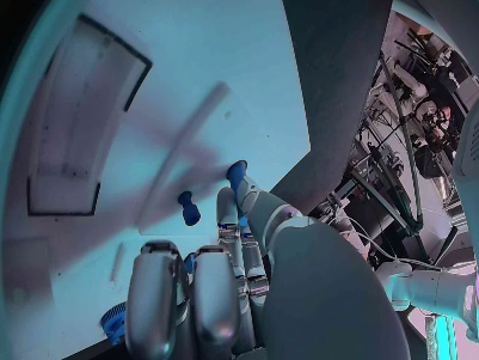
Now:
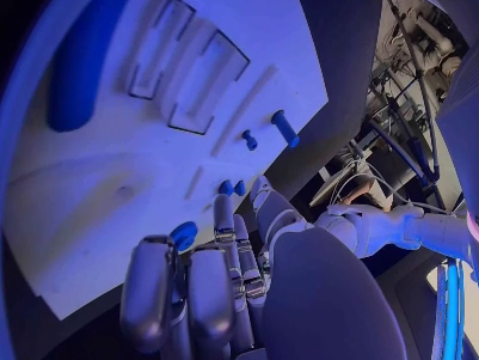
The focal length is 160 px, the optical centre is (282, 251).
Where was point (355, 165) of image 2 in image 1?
[333, 213]
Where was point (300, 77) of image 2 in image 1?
[272, 110]
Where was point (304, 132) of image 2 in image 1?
[277, 189]
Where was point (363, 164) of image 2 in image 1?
[341, 213]
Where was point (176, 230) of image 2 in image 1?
[111, 310]
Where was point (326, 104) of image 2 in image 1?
[307, 155]
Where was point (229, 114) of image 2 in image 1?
[150, 168]
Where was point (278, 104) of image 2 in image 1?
[237, 151]
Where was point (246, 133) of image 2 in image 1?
[185, 196]
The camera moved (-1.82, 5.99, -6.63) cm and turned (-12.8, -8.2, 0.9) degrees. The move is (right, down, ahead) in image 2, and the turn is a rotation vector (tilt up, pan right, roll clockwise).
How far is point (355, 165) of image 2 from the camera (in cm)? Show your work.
Same point in image 1: (333, 213)
Lens distortion: too large to triangulate
Depth by eye: about 134.3 cm
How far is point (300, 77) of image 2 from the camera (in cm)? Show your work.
Same point in image 1: (272, 110)
Lens distortion: too large to triangulate
Depth by eye: about 15.8 cm
